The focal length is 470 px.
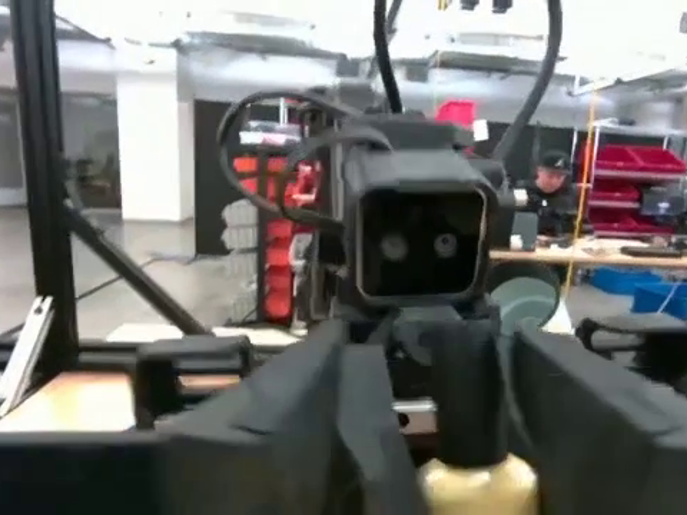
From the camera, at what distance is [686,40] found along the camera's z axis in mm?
4158

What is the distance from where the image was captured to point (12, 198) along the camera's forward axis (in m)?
5.06

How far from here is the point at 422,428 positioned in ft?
0.46

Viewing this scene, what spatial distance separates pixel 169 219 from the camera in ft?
16.94

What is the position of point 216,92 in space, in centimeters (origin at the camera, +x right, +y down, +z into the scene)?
(-131.0, -172.2, 494.2)

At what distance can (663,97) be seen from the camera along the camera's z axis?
4.65 metres

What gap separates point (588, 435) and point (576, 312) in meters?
3.87

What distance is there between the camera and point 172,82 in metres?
4.92

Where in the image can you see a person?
[547, 180]

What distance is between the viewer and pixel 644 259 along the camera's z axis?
2253mm

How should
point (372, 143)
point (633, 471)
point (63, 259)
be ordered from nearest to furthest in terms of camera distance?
1. point (633, 471)
2. point (372, 143)
3. point (63, 259)

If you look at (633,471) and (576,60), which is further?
(576,60)

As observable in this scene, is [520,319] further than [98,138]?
No

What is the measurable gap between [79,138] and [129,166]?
54.5 centimetres

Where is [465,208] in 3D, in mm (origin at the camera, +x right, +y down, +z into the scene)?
(41, -16, 152)

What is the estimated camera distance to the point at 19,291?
3.58 meters

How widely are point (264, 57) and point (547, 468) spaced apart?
5.33 meters

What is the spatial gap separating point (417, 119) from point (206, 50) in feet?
17.38
